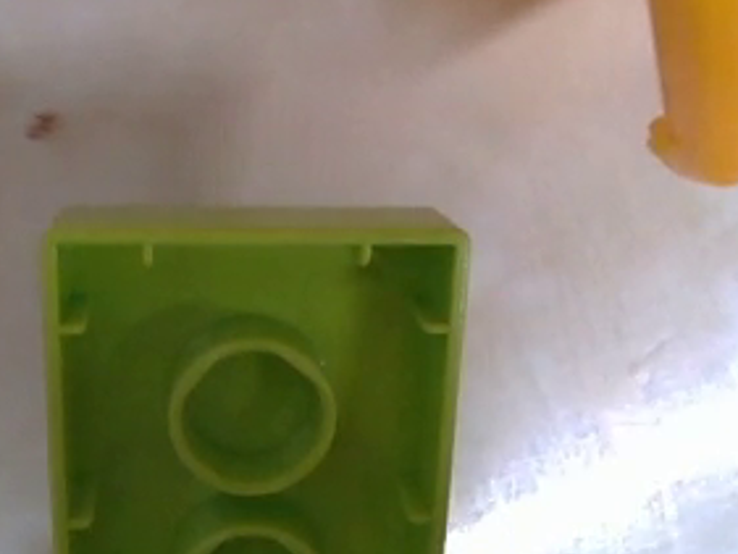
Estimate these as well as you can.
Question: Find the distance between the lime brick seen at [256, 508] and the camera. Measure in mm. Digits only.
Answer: 83

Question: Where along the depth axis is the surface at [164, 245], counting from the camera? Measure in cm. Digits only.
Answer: 8

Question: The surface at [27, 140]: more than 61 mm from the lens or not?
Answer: yes

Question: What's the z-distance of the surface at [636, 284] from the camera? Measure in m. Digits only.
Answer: 0.12

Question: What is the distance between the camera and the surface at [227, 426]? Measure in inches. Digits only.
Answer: 3

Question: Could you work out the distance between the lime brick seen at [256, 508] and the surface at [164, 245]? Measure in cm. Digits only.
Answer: 2

